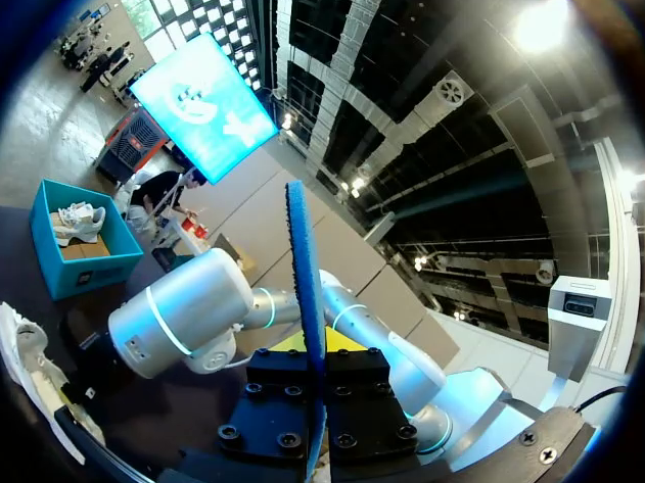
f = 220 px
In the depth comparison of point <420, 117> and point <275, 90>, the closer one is point <420, 117>.
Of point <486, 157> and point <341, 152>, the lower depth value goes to point <486, 157>.
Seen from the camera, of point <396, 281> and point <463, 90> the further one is point <463, 90>.
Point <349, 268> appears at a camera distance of 2.1 meters.
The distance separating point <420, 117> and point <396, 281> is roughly 4.0 meters.
